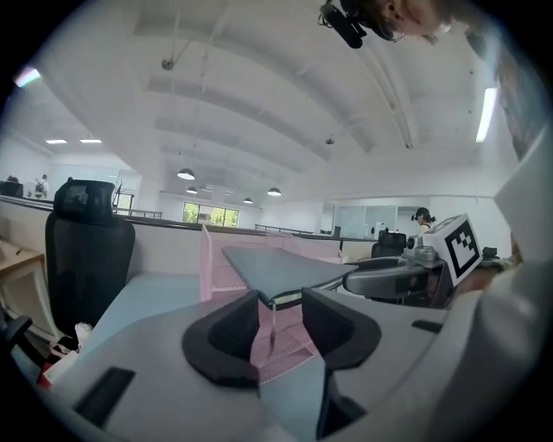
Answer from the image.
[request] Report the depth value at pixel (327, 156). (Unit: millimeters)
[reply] Maybe 3753 mm.
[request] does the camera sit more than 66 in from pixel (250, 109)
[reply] Yes.
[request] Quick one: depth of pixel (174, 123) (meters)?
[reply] 2.335 m or so.
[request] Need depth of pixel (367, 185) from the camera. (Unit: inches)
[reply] The depth is 125.7 in.
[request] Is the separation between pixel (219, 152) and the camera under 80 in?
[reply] No.
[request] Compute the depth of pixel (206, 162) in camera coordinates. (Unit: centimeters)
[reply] The depth is 407.4 cm.
